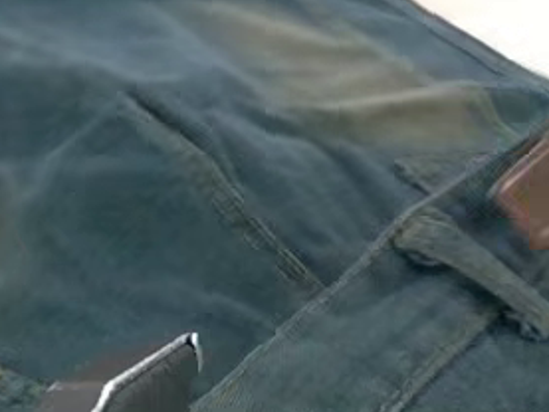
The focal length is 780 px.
depth of the point at 276,6
Use centimeters. Answer in a sentence.
It's roughly 46.9 cm from the lens.
Along the viewing direction, how far away is the point at 324,70, in centimeters? Answer in a sentence.
It's 40.7 cm away.
More than 50 cm between the camera and the point at 335,315? Write 1 for yes and 0 for no.
0
What's the camera depth reading for the point at 276,169, in centimeters? Answer in a sentence.
The camera is 29.5 cm from the point at 276,169.
Find the real distance, not the image one, between the point at 276,6 and the point at 219,403. Use centimeters. Tell me briefly.
About 31.8 cm.
The point at 324,70 is how far from the point at 335,315, in centimeters? Tell me briefly.
About 21.0 cm, straight-line.
